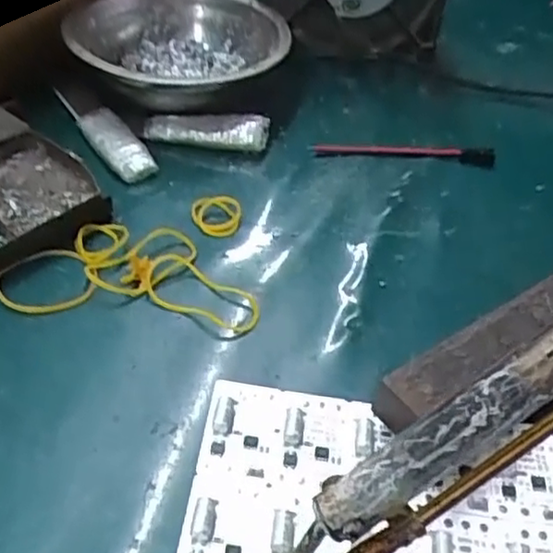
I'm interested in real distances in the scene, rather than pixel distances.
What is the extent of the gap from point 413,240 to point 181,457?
6.20 inches

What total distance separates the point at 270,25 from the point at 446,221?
0.176 meters

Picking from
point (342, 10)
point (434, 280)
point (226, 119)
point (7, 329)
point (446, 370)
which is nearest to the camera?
point (446, 370)

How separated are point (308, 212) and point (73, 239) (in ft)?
0.366

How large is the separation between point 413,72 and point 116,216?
9.02 inches

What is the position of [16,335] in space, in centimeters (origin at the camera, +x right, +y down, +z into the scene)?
(-10.3, 2.3, 27.2)

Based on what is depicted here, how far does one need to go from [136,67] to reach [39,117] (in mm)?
67

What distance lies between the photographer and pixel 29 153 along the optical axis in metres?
0.340

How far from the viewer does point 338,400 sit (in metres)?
0.257

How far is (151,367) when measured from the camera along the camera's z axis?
0.875ft

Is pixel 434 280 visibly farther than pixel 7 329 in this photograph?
Yes

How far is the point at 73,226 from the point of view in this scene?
310 mm

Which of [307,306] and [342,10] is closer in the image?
[307,306]

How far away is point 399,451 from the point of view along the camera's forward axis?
0.153 meters

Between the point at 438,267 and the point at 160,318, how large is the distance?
0.130 m

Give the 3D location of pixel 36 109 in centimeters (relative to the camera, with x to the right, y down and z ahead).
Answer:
(-13.9, -9.7, 40.0)

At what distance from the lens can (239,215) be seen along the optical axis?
0.330 m

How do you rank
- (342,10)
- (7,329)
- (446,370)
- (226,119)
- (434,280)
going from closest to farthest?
(446,370)
(7,329)
(434,280)
(226,119)
(342,10)

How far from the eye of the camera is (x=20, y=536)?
0.704 feet

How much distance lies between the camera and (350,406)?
0.837 ft

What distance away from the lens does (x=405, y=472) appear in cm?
15.1

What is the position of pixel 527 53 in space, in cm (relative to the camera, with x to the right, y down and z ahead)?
(18.2, -16.2, 49.5)

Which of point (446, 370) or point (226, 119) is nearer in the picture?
point (446, 370)
